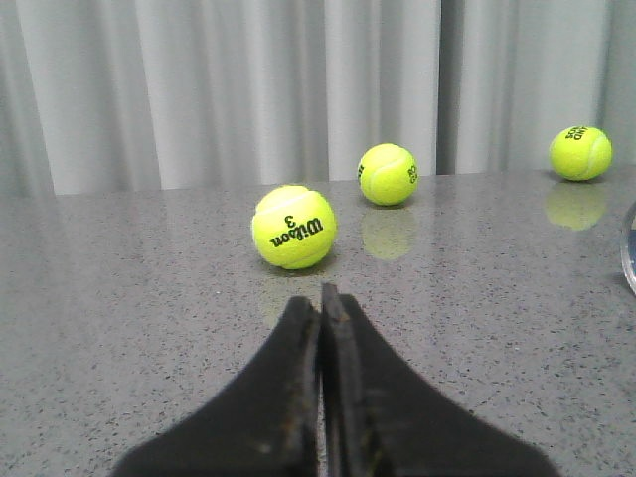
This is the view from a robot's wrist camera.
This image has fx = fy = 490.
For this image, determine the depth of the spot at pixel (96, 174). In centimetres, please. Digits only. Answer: 67.4
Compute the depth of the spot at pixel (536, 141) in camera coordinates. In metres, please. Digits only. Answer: 0.680
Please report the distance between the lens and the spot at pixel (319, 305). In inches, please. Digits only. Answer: 13.4
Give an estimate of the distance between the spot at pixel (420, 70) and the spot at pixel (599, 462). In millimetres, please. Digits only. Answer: 514
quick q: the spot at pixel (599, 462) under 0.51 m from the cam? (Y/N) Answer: Y
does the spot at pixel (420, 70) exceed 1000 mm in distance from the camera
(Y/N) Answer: N
